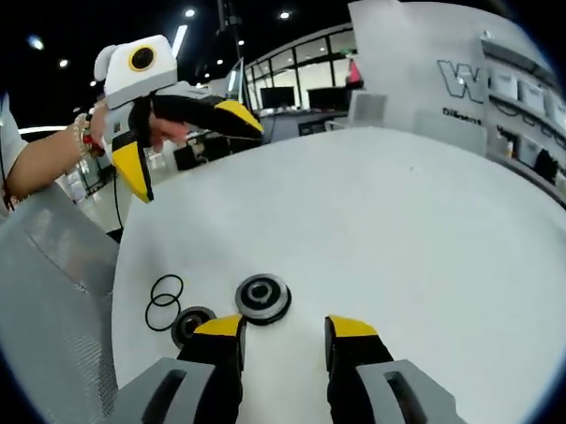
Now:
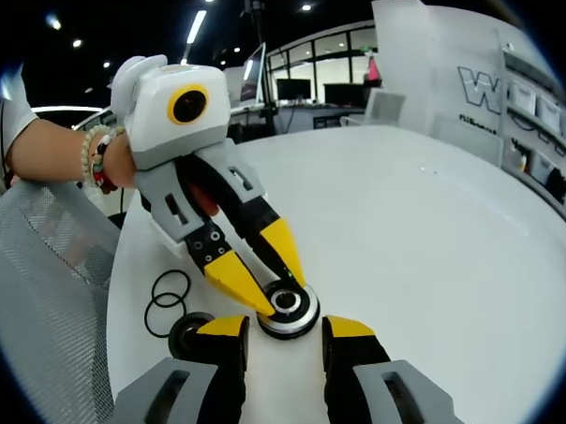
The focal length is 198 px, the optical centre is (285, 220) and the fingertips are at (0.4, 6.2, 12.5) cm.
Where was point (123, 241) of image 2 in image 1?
[122, 251]
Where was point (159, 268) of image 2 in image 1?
[156, 273]
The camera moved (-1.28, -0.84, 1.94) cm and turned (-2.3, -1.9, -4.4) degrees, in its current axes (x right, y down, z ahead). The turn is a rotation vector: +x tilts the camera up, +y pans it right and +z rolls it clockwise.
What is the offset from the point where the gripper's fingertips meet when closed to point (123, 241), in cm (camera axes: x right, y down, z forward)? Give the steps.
In image 1: (122, 251)
Lens distortion: too large to triangulate
Depth ≈ 21.2 cm
Right of the camera ≈ -23.2 cm
Down from the camera ≈ 3.0 cm
Offset = (right, down, depth) − fingertips = (-23.2, 3.0, 21.2) − (0.4, 6.2, 12.5) = (-23.6, -3.2, 8.7) cm
Is that point where the fingertips would close? no
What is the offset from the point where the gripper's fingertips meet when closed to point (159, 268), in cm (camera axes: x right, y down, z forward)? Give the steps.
In image 1: (156, 273)
Lens distortion: noticeable, but triangulation still works here
Corrected for the turn = (156, 273) rotated by (2.3, 1.9, 4.4) degrees = (163, 254)
Disparity in y = 254 − 268 = -14 px
Pixels from centre = 254 − 220 = 34 px
Depth = (focal length × move down − pixels from centre × move ahead) / disparity = (198 × (-0.84) − 34 × 1.94) / (-14) = (-166.32 − 65.96) / (-14) = -232.28 / (-14) = 16.6 cm
Right of the camera ≈ -12.6 cm
Down from the camera ≈ 4.8 cm
Offset = (right, down, depth) − fingertips = (-12.6, 4.8, 16.6) − (0.4, 6.2, 12.5) = (-13.0, -1.4, 4.1) cm
Is that point where the fingertips would close? no
